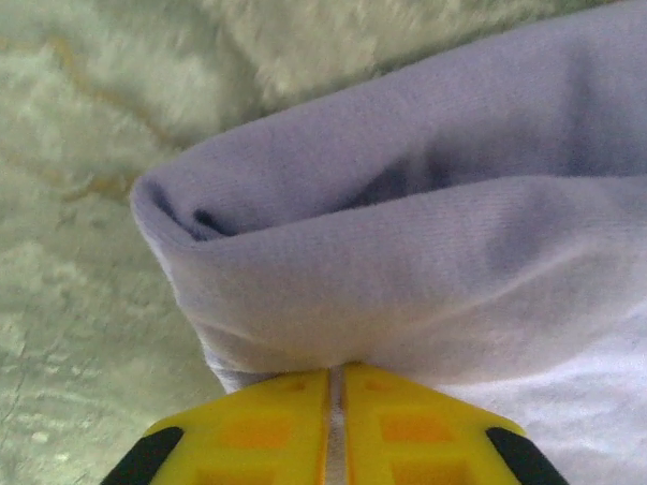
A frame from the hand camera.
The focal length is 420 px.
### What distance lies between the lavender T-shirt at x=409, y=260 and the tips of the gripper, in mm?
about 38 mm

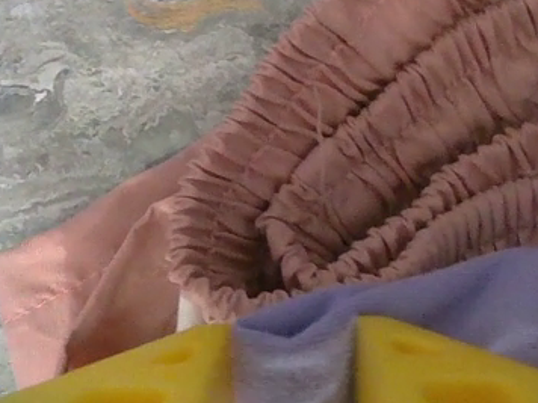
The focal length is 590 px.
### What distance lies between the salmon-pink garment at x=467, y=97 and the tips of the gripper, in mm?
about 53 mm

